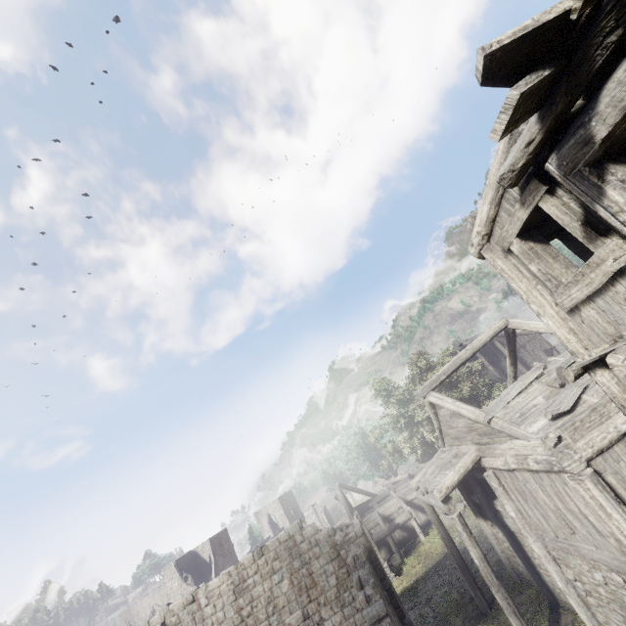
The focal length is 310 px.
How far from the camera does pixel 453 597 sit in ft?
53.4

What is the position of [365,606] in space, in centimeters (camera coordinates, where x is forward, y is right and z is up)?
(1152, 193, -1081)

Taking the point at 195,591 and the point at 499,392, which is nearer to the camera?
the point at 195,591

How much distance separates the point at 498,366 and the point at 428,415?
14.3 m

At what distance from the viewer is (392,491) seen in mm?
30547

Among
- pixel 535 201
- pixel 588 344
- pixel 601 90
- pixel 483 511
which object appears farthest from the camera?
pixel 483 511

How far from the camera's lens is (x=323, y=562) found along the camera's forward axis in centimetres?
1447

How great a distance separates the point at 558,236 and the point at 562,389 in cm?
549

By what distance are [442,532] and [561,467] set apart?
31.8 feet

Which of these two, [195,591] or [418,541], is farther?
[418,541]

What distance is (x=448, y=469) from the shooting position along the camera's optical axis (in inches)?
518

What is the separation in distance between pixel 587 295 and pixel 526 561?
13063mm

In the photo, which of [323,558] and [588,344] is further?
[323,558]

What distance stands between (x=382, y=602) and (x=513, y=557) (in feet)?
22.3

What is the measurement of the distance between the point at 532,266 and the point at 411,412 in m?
20.8

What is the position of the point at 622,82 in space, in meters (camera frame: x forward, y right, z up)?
(2.90, 2.86, 2.13)

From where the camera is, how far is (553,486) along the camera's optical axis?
8.41 meters

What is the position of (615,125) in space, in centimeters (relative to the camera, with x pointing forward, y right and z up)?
(310, 300, 185)

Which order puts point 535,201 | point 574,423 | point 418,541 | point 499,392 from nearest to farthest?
point 535,201
point 574,423
point 499,392
point 418,541

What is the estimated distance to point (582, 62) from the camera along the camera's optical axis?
3.01 m

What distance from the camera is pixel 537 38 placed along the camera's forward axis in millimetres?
2852

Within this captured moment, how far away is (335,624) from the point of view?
13.5 m

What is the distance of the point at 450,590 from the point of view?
16922mm
